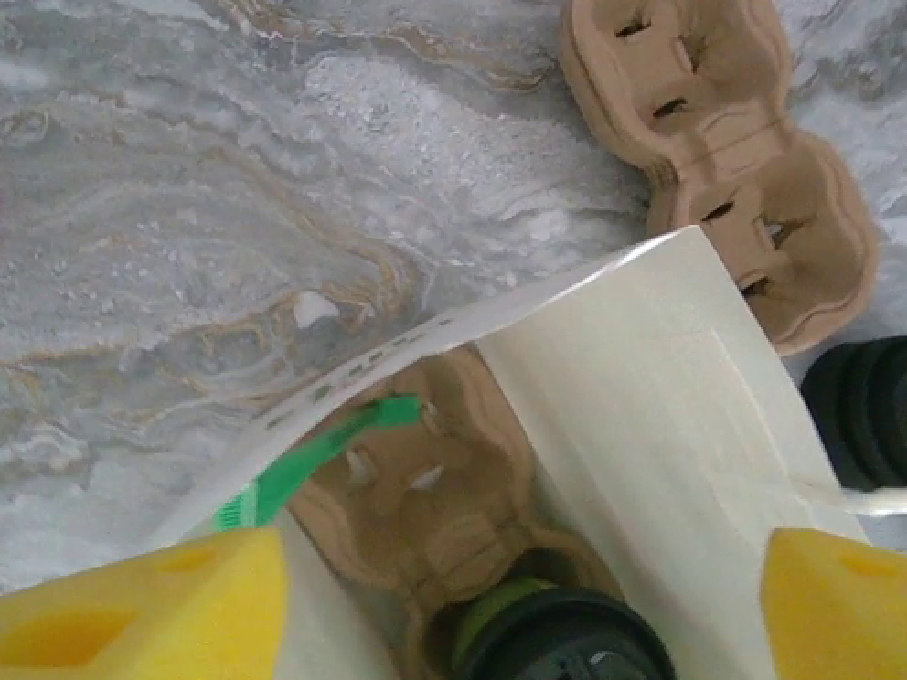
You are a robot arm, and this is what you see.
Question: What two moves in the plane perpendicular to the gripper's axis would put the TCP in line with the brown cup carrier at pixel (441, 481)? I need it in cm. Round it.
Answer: left 4 cm / down 17 cm

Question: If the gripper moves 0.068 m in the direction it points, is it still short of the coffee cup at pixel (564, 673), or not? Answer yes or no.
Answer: yes

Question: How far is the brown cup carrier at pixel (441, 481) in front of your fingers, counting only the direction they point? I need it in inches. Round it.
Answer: roughly 9 in

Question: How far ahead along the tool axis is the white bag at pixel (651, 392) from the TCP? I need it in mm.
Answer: roughly 91 mm

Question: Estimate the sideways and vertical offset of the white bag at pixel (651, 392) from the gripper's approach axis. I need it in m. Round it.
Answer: right 0.03 m / down 0.03 m

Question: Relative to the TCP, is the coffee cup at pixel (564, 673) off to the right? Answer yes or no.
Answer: yes

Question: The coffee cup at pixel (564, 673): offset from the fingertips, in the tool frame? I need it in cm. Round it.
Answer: right 2 cm / down 16 cm / forward 10 cm

